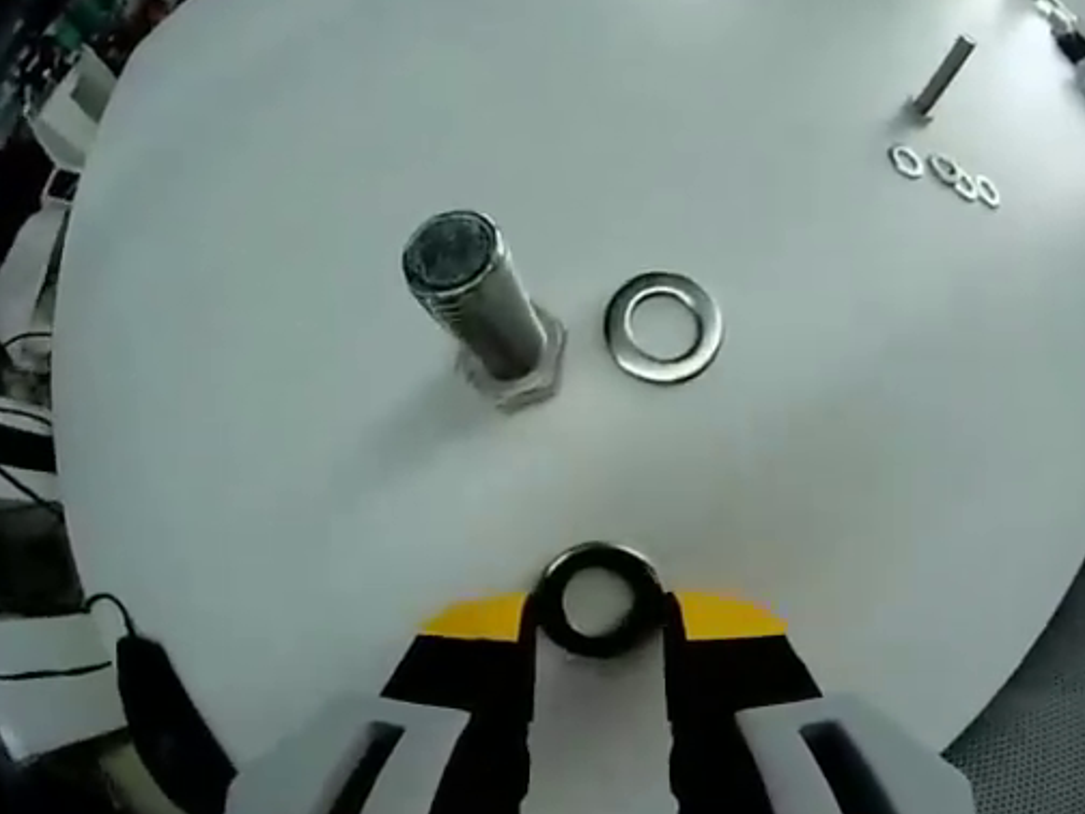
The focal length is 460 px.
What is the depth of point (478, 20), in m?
0.181
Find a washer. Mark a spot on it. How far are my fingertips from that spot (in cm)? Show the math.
Where the fingertips would meet: at (584, 571), depth ≈ 12.4 cm
Washer: at (653, 369), depth ≈ 13.9 cm
Forward = object depth - fingertip depth = 13.9 - 12.4 = 1.5 cm
Right of the fingertips ≈ 2.1 cm
Down from the fingertips ≈ -5.8 cm
Distance = √(forward² + right² + down²) = √(1.5² + 2.1² + (-5.8)²) = 6.3 cm
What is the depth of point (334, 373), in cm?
14.3
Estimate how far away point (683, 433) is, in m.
0.137
